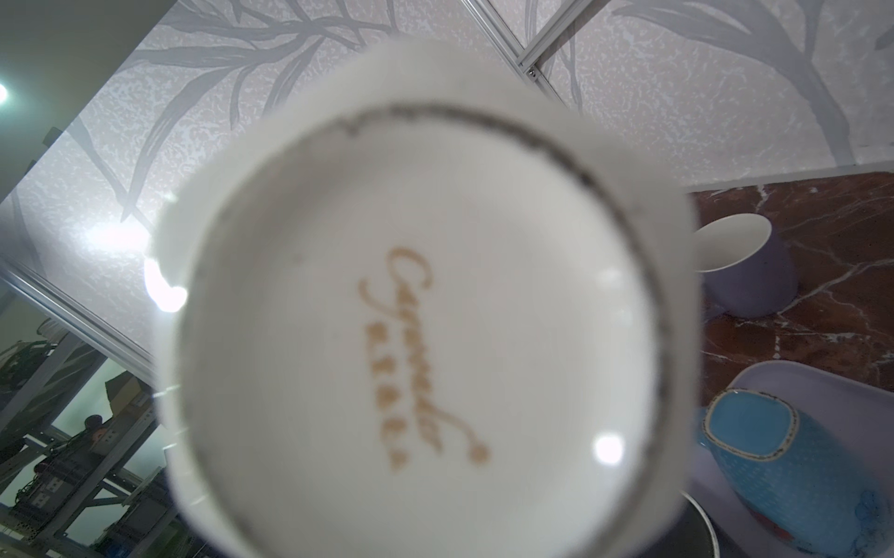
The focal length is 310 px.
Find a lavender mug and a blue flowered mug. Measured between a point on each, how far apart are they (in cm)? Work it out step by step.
Lavender mug: pixel (746, 268), depth ≈ 33.9 cm
Blue flowered mug: pixel (805, 487), depth ≈ 20.4 cm
Difference across the image ≈ 16.8 cm
Depth difference = 33.9 − 20.4 = 13.5 cm
Distance = √(difference across the image² + depth difference²) = √(16.8² + 13.5²) = 21.6 cm
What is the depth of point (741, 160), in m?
0.531
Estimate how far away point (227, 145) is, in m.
0.658
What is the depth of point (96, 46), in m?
0.582
